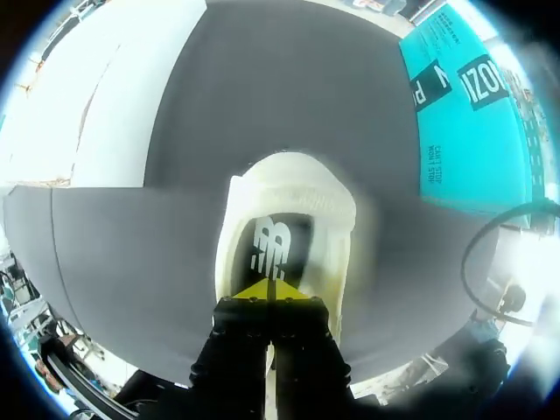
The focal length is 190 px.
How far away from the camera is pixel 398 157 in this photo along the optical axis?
17.9cm

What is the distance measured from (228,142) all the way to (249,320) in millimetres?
152

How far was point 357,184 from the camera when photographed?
17.8 cm

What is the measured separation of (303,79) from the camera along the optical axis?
0.528ft

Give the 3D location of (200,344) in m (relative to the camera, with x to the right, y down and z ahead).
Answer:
(-0.099, 0.178, 0.188)

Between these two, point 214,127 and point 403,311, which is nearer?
point 214,127

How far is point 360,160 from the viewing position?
0.176 meters

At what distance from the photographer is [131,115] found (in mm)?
123

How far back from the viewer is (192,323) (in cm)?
18.3

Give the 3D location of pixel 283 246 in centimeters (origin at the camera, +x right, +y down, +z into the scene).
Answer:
(0.7, 2.6, 13.9)

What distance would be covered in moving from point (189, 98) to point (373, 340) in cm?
41.6

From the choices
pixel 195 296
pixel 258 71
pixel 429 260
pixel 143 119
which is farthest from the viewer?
pixel 429 260

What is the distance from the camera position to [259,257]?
0.452 feet

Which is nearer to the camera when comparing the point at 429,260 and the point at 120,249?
the point at 120,249

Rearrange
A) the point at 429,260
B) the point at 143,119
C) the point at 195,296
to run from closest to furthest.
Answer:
the point at 143,119, the point at 195,296, the point at 429,260

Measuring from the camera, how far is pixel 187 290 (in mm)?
177

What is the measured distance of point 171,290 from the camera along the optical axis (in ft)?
0.577

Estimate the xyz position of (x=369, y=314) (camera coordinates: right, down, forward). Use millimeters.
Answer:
(132, 141, 202)

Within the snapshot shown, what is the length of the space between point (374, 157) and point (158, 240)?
0.823 feet

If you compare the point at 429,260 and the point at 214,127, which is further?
the point at 429,260

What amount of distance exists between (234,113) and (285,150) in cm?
6.4

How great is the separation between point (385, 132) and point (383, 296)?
210mm

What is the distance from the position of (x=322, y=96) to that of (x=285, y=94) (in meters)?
0.040
